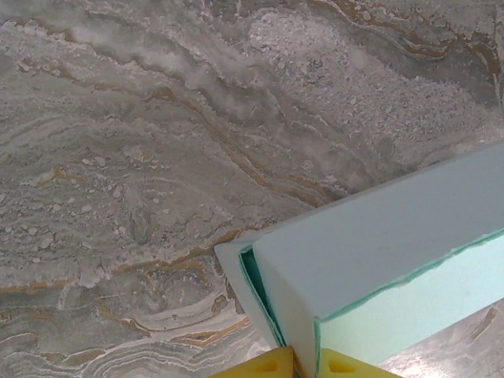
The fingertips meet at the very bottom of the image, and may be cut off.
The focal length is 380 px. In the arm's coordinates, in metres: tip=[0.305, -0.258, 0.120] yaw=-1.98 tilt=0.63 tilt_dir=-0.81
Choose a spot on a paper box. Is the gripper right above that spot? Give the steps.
Paper box: pixel (361, 277)
Spot straight below the gripper: (247, 323)
Error right in the image ~ 0.012 m
Error up in the image ~ 0.023 m
Image right, in the arm's axes = (cos(yaw), sin(yaw)) = (cos(-1.98), sin(-1.98)) = (-0.398, -0.917)
Image up, in the arm's axes = (-sin(yaw), cos(yaw)) = (0.917, -0.398)
Move = error right * image right + error up * image up = 0.012 * (-0.398, -0.917) + 0.023 * (0.917, -0.398) = (0.016, -0.020) m
Goal = tip + move = (0.305, -0.258) + (0.016, -0.020) = (0.321, -0.278) m
Length of the move = sqrt(0.016**2 + (-0.020)**2) = 0.026 m
Lined up (within 0.02 m)? 0.026 >= 0.02, so no
